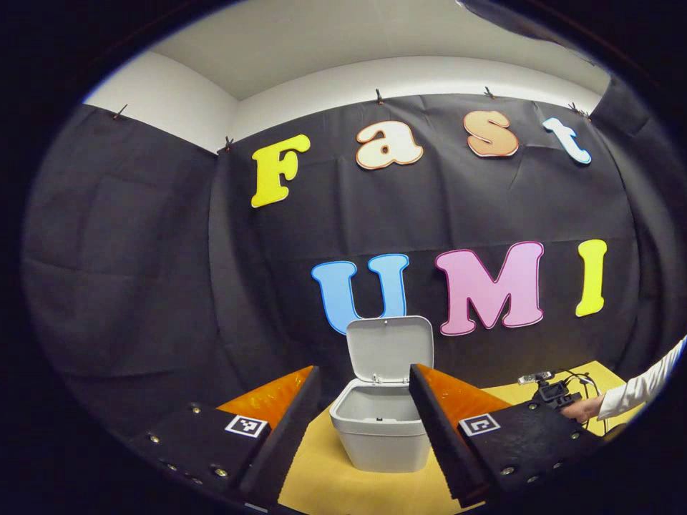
The spot at (526, 225) is how far from the small grey plastic desktop bin @ (377, 429) (cm)? Digits only.
75.0
What's the distance to the small grey plastic desktop bin @ (377, 429) from the camera position (cm)? Digits only.
30.4
From where this photo was taken, how far away is the spot at (526, 225) (cm)? Digits only.
55.1
